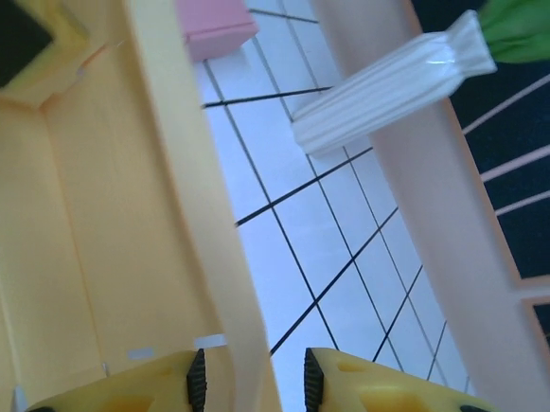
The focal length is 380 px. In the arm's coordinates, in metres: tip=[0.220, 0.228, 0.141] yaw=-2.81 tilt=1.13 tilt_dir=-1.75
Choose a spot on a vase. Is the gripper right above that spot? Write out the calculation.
Vase: at (429, 66)
Spot straight below the gripper: (60, 389)
Gap right in the image ~ 0.196 m
Gap up in the image ~ 0.248 m
Image right, in the arm's axes = (cos(yaw), sin(yaw)) = (cos(-2.81), sin(-2.81)) = (-0.946, -0.326)
Image up, in the arm's axes = (-sin(yaw), cos(yaw)) = (0.326, -0.946)
Move = gap right * image right + gap up * image up = 0.196 * (-0.946, -0.326) + 0.248 * (0.326, -0.946) = (-0.105, -0.299) m
Target = tip + move = (0.220, 0.228) + (-0.105, -0.299) = (0.115, -0.071) m
Length of the move = sqrt((-0.105)**2 + (-0.299)**2) = 0.317 m
Lined up (within 0.02 m)? 0.317 >= 0.02, so no
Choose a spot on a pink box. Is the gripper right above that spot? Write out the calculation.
Pink box: at (216, 26)
Spot straight below the gripper: (60, 389)
Gap right in the image ~ 0.045 m
Gap up in the image ~ 0.251 m
Image right, in the arm's axes = (cos(yaw), sin(yaw)) = (cos(-2.81), sin(-2.81)) = (-0.946, -0.326)
Image up, in the arm's axes = (-sin(yaw), cos(yaw)) = (0.326, -0.946)
Move = gap right * image right + gap up * image up = 0.045 * (-0.946, -0.326) + 0.251 * (0.326, -0.946) = (0.039, -0.252) m
Target = tip + move = (0.220, 0.228) + (0.039, -0.252) = (0.259, -0.024) m
Length of the move = sqrt(0.039**2 + (-0.252)**2) = 0.255 m
Lined up (within 0.02 m)? 0.255 >= 0.02, so no
